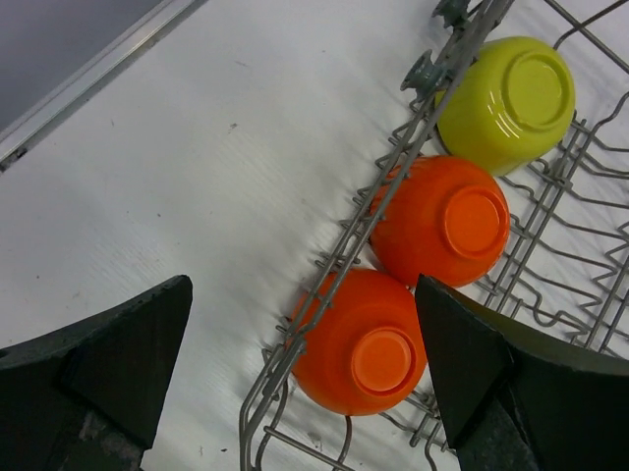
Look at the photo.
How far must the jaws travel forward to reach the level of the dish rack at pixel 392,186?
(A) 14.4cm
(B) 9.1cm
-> B
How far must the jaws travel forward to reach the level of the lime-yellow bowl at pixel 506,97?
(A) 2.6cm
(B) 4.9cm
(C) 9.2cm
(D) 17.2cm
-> D
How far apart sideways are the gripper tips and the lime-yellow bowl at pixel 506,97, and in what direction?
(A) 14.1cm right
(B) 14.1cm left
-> A
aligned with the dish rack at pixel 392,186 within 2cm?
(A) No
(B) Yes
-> A
